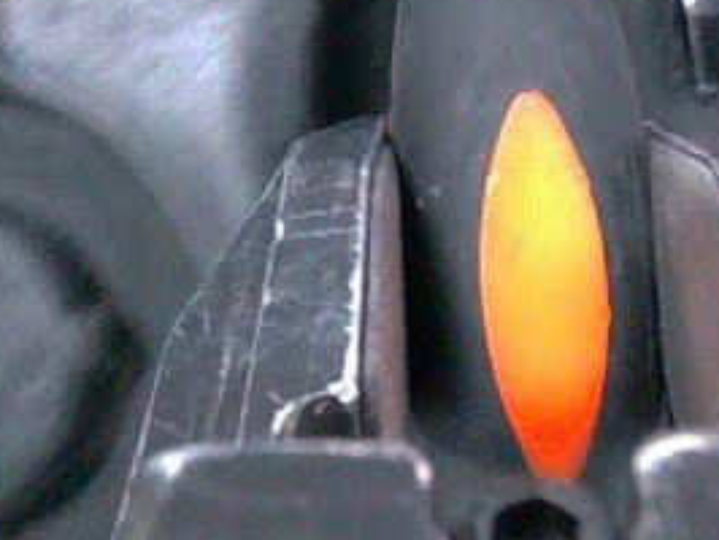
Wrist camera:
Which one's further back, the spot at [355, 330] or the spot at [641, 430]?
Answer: The spot at [641, 430]
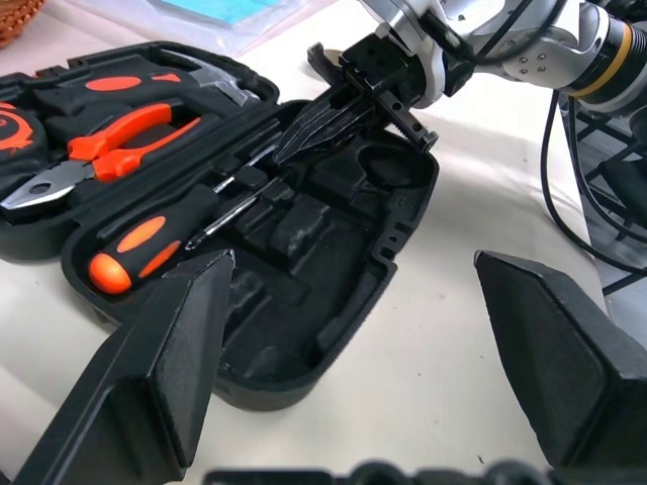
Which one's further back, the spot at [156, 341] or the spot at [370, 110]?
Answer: The spot at [370, 110]
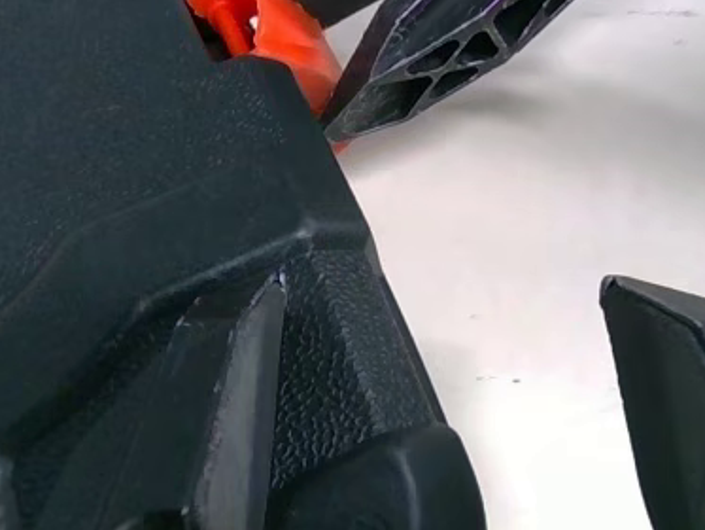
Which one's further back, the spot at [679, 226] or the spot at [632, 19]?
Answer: The spot at [632, 19]
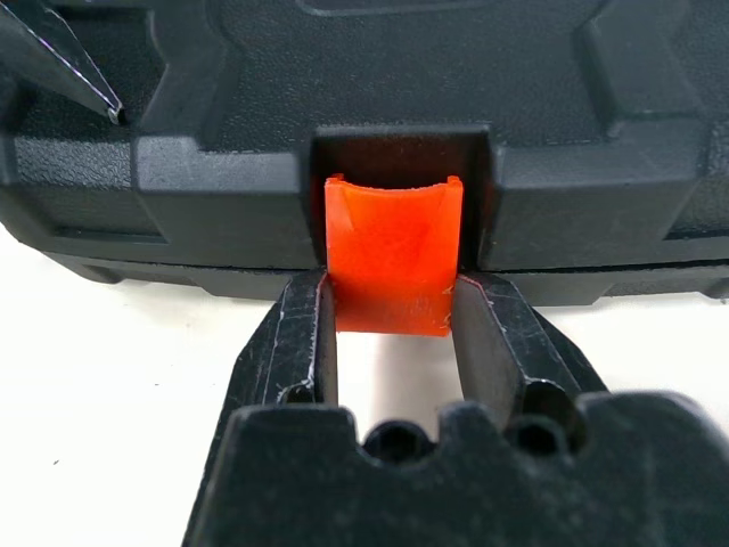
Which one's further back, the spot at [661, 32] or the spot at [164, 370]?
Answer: The spot at [164, 370]
